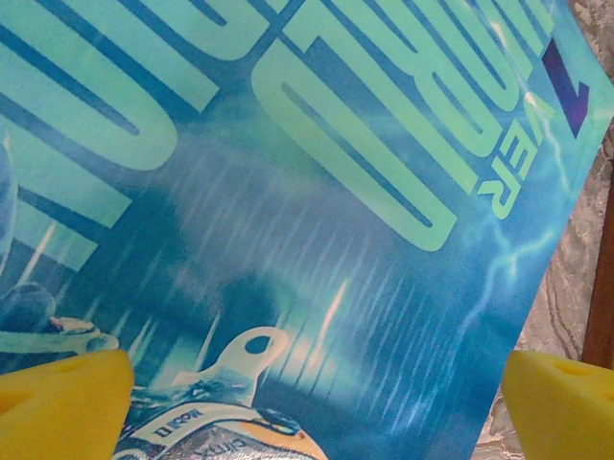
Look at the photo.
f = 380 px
Figure out whether the surface at (x=40, y=254) or the surface at (x=310, y=270) is nearer the camera. Use a full sentence.
Of the surface at (x=310, y=270) and the surface at (x=40, y=254), nearest the camera position is the surface at (x=40, y=254).

What is the distance between the camera and the surface at (x=518, y=262)? Use a full sentence.
Measured from the camera, the surface at (x=518, y=262) is 7.4 inches away.

Let me know the depth of the surface at (x=575, y=302). Use a full sentence.
The estimated depth of the surface at (x=575, y=302) from the camera is 8.3 inches.

What is the direct line distance between the surface at (x=297, y=430) and the surface at (x=518, y=262)? Use a full sentence.
Measured point to point, the surface at (x=297, y=430) and the surface at (x=518, y=262) are 5.3 inches apart.

